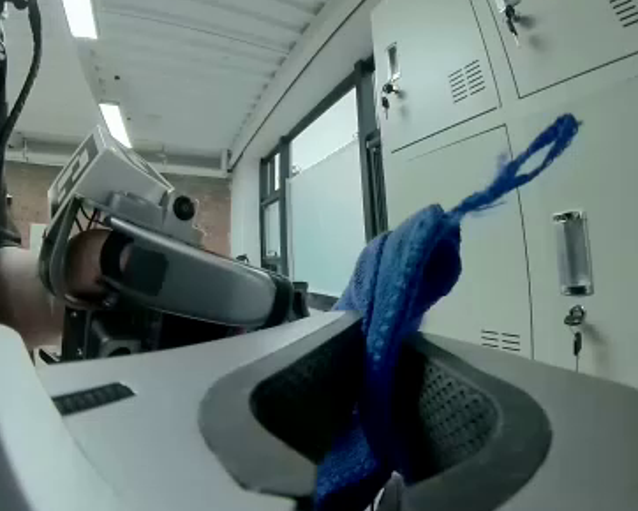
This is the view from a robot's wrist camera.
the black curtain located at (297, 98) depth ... not in view
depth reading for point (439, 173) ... 421 millimetres
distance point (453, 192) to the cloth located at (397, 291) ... 383 millimetres
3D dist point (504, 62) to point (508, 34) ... 53 millimetres
